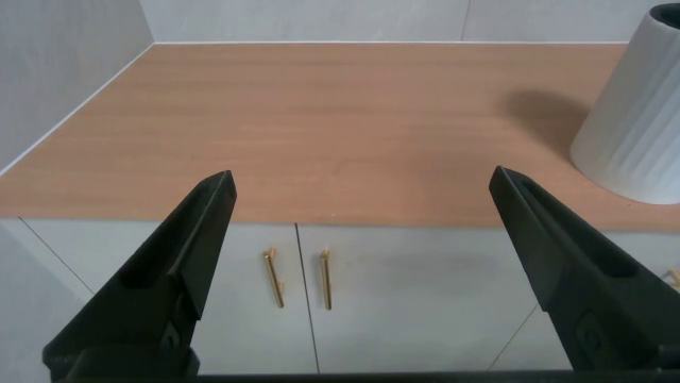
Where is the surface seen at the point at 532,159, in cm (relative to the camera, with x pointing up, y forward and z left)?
(5.5, 52.2, -29.3)

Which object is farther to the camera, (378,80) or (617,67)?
(378,80)

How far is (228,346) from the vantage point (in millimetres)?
834

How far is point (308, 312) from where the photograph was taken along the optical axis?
66.9cm

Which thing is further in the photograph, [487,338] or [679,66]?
[487,338]

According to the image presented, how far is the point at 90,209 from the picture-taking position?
1.470 feet

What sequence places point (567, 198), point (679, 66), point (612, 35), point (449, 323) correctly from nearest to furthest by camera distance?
point (679, 66) → point (567, 198) → point (449, 323) → point (612, 35)

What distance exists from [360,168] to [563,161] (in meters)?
0.31

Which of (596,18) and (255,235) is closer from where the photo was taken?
(255,235)

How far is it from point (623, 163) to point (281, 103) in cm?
52.7

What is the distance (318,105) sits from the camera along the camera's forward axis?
0.64 metres

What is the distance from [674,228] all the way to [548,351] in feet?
1.58

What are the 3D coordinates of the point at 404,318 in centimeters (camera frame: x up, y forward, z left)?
(-24.0, 67.8, -12.8)

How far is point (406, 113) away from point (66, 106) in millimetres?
612

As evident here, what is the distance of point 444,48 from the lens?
0.86 metres

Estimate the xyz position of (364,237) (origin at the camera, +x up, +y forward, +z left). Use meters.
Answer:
(-0.057, 0.477, -0.036)

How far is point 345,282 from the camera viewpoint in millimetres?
577

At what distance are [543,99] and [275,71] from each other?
1.782 feet

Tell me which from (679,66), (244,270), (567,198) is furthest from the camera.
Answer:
(244,270)

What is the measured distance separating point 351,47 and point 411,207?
0.57 m

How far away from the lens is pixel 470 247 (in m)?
0.49

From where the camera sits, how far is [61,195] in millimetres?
466

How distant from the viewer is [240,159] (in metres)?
0.52
